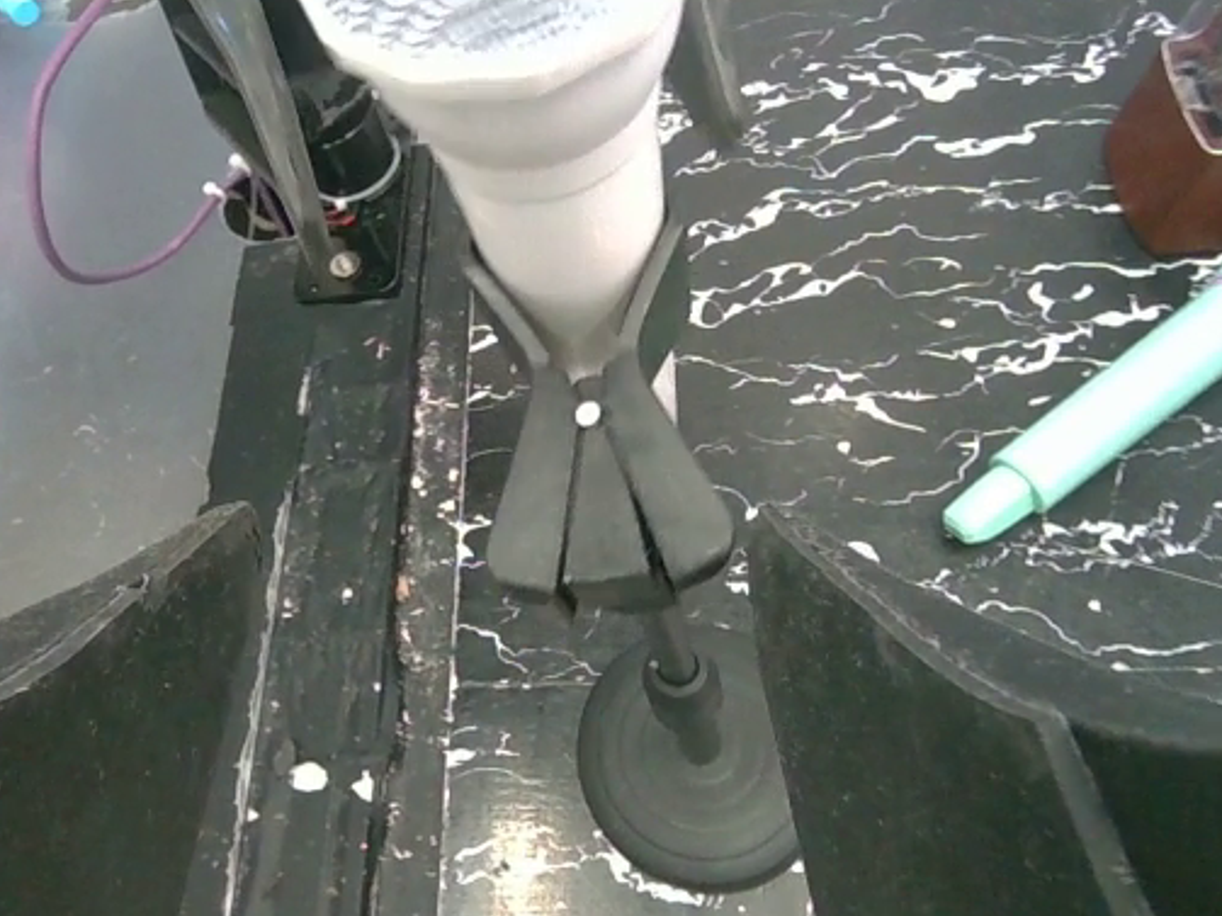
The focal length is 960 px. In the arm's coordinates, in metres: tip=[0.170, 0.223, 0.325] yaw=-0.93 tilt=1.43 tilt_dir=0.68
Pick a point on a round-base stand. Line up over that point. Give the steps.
Round-base stand: at (705, 827)
Spot straight below the gripper: (502, 533)
Gap right in the picture ≈ 0.019 m
Gap up in the picture ≈ -0.001 m
Picture right, in the arm's axes = (cos(yaw), sin(yaw)) = (cos(-0.93), sin(-0.93)) = (0.598, -0.802)
Picture up, in the arm's axes = (-sin(yaw), cos(yaw)) = (0.802, 0.598)
Move = gap right × picture right + gap up × picture up = 0.019 × (0.598, -0.802) + (-0.001) × (0.802, 0.598) = (0.011, -0.016) m
New position = tip + move = (0.170, 0.223) + (0.011, -0.016) = (0.181, 0.207) m
Length of the move = √(0.011² + (-0.016)²) = 0.019 m
Lined up before the move (within 0.02 m)? 0.019 < 0.02, so yes
